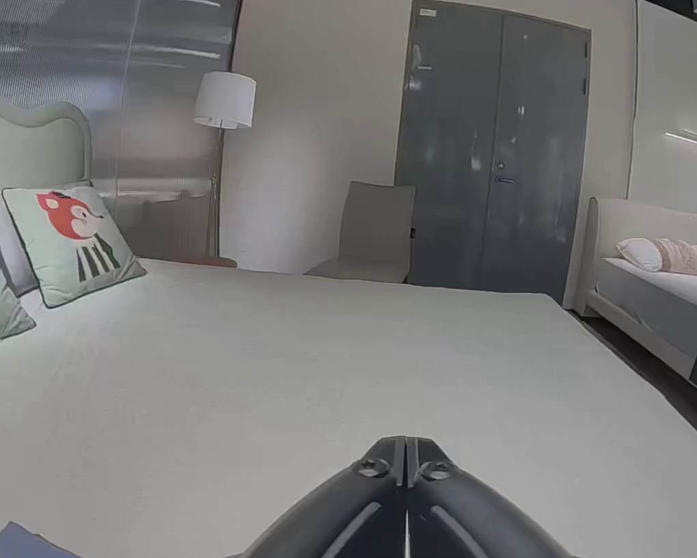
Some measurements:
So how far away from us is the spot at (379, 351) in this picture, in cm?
About 80.0 cm.
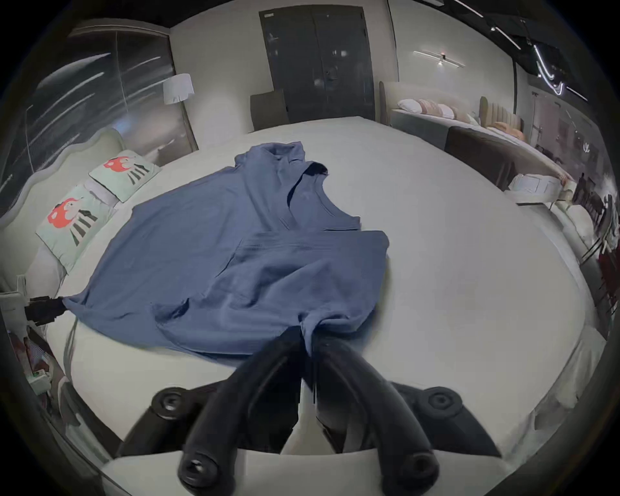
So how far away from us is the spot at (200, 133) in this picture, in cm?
About 206.2 cm.
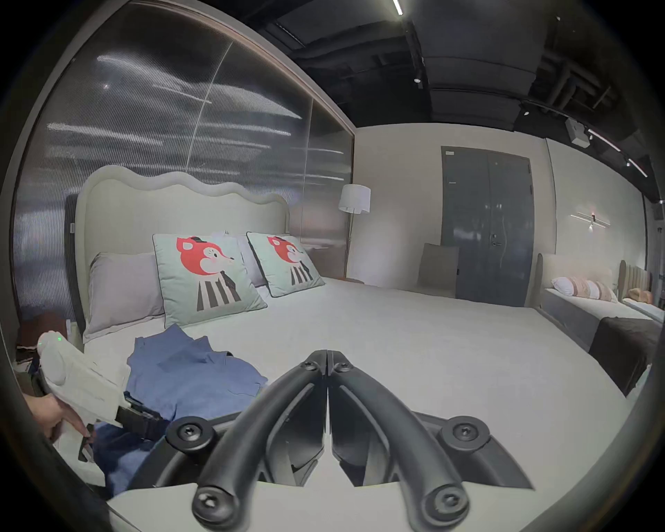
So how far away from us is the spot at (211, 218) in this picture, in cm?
About 102.5 cm.
